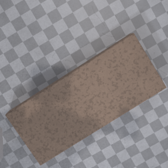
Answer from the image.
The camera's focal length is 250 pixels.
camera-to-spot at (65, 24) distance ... 31 centimetres
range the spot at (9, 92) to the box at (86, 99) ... 10 centimetres
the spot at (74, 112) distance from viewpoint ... 31 centimetres
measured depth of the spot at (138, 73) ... 30 centimetres
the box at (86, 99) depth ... 30 centimetres
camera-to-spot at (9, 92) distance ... 32 centimetres
